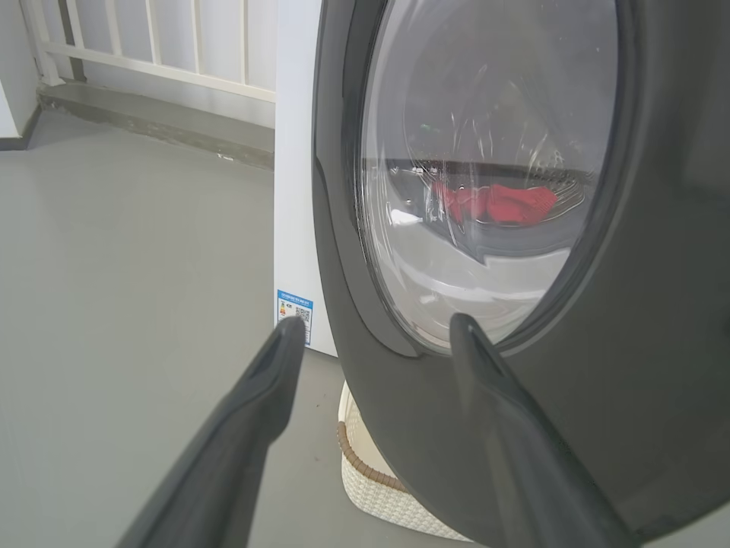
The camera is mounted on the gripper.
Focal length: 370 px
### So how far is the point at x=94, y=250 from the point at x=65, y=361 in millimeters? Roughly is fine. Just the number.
334

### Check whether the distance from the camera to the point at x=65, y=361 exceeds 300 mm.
yes

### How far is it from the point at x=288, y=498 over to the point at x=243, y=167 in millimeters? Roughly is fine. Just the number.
1048

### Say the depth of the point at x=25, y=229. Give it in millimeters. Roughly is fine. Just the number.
903

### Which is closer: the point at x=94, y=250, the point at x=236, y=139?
point at x=94, y=250

